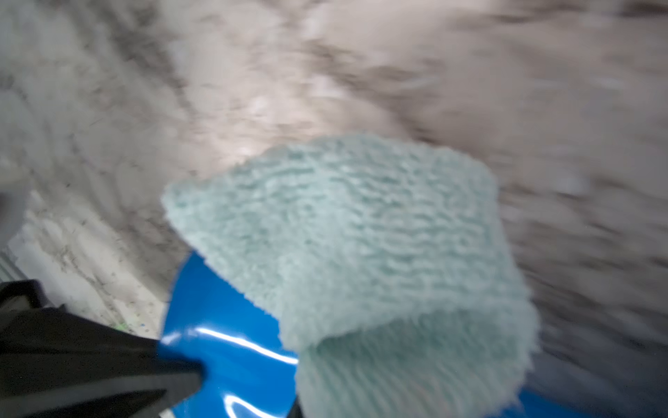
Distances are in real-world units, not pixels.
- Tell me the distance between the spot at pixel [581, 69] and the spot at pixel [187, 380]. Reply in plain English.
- In the real scene, the spot at pixel [581, 69] and the spot at pixel [187, 380] are separated by 17.7 centimetres, point to point.
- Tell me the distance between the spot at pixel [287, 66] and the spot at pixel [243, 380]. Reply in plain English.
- In the real scene, the spot at pixel [287, 66] and the spot at pixel [243, 380] are separated by 13.4 centimetres, point to point.
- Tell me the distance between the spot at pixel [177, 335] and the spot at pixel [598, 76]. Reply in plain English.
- In the real scene, the spot at pixel [177, 335] and the spot at pixel [598, 76] are separated by 17.0 centimetres, point to point.
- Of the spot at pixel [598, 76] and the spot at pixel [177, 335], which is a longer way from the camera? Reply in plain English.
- In terms of distance to the camera, between the spot at pixel [598, 76] and the spot at pixel [177, 335] the larger belongs to the spot at pixel [177, 335].
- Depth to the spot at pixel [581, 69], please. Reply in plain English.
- From where the picture was taken, the spot at pixel [581, 69] is about 7.0 centimetres away.
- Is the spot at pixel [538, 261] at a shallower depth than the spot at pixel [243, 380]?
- Yes
